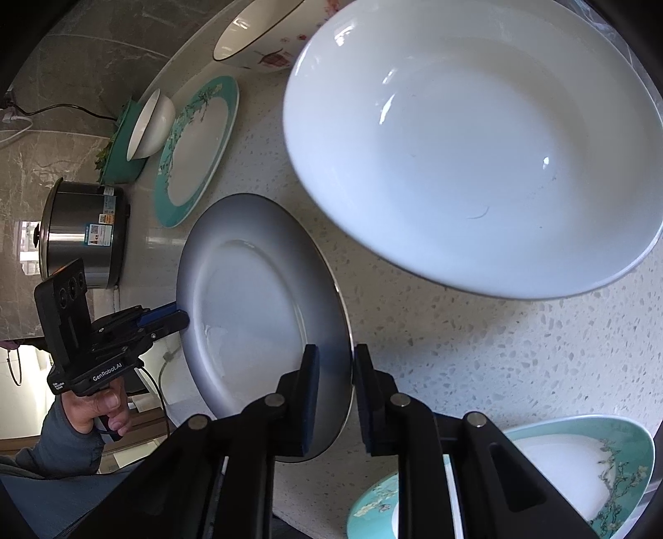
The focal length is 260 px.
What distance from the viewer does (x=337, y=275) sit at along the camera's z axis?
0.426 feet

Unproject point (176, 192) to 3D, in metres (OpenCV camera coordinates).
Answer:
(-0.178, -0.108, 0.237)

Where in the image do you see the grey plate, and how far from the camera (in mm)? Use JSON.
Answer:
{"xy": [249, 299], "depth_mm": 159}

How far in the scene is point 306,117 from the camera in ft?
0.28

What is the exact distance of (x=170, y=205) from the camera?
0.786 ft

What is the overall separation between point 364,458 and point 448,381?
0.07 m

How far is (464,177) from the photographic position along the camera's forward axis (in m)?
0.09

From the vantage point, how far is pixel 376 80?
103 millimetres

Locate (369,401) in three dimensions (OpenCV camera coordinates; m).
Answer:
(0.012, 0.038, 0.078)

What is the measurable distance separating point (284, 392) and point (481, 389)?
0.266 feet

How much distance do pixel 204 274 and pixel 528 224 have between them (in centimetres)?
20.6

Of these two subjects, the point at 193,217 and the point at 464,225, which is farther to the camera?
the point at 193,217

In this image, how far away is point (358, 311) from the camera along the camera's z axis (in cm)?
12.4

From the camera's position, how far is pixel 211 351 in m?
0.19

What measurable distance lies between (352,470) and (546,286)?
153 mm

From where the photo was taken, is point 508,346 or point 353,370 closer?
point 508,346

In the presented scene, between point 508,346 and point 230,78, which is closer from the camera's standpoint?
point 508,346

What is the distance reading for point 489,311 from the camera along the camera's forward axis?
8.9 centimetres
